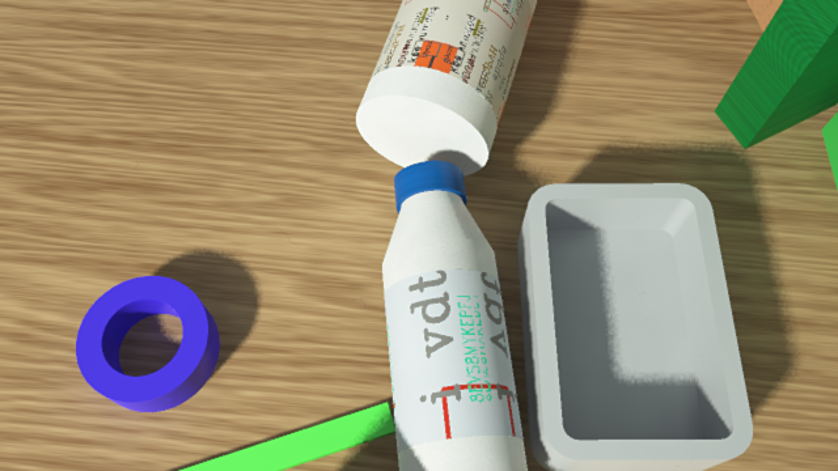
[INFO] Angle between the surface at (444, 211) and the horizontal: 25°
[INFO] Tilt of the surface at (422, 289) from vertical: 68°
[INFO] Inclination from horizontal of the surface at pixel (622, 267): 0°
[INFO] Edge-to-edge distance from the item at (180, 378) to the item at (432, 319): 0.071 m
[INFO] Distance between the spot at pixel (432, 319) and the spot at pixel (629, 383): 0.089 m
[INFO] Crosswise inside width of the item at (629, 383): 0.060 m
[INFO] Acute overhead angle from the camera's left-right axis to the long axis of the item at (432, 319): 84°
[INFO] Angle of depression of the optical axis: 65°
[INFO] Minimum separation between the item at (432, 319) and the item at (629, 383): 0.006 m
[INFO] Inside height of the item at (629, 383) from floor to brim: 0.030 m
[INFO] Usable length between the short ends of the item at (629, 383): 0.095 m
